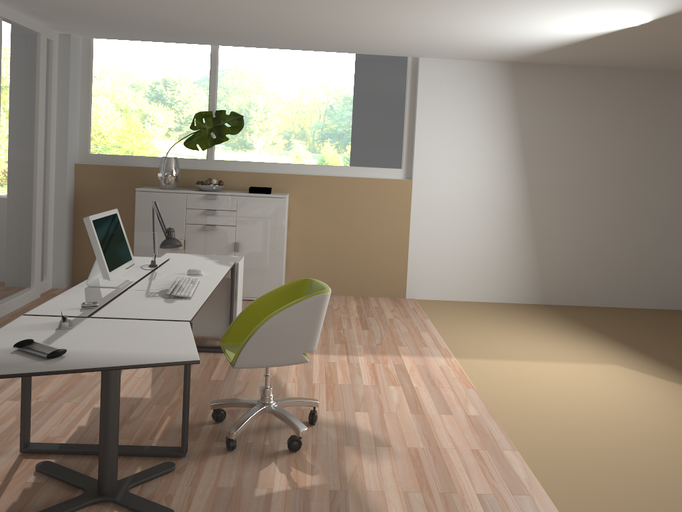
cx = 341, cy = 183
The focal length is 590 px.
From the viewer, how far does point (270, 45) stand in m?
6.02

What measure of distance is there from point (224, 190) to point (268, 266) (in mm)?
974

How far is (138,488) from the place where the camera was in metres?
2.63

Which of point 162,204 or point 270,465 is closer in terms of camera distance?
point 270,465

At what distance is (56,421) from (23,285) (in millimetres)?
2641

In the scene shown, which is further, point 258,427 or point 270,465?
point 258,427

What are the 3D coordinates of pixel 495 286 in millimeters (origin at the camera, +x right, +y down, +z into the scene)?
(1705, 1137, 6481)

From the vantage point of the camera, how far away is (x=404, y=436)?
3.25m

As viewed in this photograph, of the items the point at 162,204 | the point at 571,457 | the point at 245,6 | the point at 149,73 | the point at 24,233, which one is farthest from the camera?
the point at 149,73

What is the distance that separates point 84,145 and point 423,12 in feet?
13.1

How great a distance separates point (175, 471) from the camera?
2.79 meters

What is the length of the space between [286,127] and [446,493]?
4.36 m

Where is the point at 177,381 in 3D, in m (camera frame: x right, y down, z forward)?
(-1.07, 1.30, 3.85)

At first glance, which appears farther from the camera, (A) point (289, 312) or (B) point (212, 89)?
(B) point (212, 89)

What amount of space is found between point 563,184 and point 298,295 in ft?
13.4

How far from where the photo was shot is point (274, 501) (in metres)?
2.59

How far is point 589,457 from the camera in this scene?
10.3ft

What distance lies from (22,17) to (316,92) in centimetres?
286

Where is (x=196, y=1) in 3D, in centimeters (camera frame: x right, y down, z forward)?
(-107, -136, 436)

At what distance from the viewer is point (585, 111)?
21.0 ft

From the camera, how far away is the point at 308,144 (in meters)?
6.42

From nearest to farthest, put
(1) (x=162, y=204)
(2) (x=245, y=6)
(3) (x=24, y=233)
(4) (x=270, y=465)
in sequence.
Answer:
(4) (x=270, y=465)
(2) (x=245, y=6)
(3) (x=24, y=233)
(1) (x=162, y=204)

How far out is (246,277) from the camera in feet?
19.6
